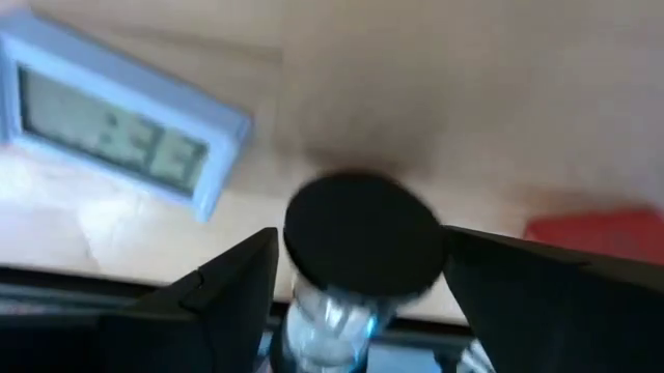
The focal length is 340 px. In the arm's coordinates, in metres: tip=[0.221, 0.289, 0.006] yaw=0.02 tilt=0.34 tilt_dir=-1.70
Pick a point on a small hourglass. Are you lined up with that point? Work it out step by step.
Small hourglass: at (362, 244)
Spot straight below the gripper: (362, 206)
Gap right in the image ≈ -0.002 m
Gap up in the image ≈ 0.014 m (as if seen from straight overhead; perspective puts the point's pixel below the landing spot)
Image right, in the arm's axes = (cos(yaw), sin(yaw)) = (cos(0.02), sin(0.02)) = (1.000, 0.020)
Image up, in the arm's axes = (-sin(yaw), cos(yaw)) = (-0.020, 1.000)
Move = gap right × image right + gap up × image up = -0.002 × (1.000, 0.020) + 0.014 × (-0.020, 1.000) = (-0.002, 0.014) m
Goal = tip + move = (0.221, 0.289) + (-0.002, 0.014) = (0.219, 0.303) m
Length of the move = √((-0.002)² + 0.014²) = 0.014 m
Lined up (within 0.02 m)? 0.014 < 0.02, so yes
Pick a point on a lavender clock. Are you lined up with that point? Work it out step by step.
Lavender clock: at (114, 123)
Spot straight below the gripper: (362, 206)
Gap right in the image ≈ -0.069 m
Gap up in the image ≈ 0.039 m
Image right, in the arm's axes = (cos(yaw), sin(yaw)) = (cos(0.02), sin(0.02)) = (1.000, 0.020)
Image up, in the arm's axes = (-sin(yaw), cos(yaw)) = (-0.020, 1.000)
Move = gap right × image right + gap up × image up = -0.069 × (1.000, 0.020) + 0.039 × (-0.020, 1.000) = (-0.070, 0.038) m
Goal = tip + move = (0.221, 0.289) + (-0.070, 0.038) = (0.151, 0.327) m
Length of the move = √((-0.070)² + 0.038²) = 0.080 m
Lined up (within 0.02 m)? 0.080 ≥ 0.02, so no
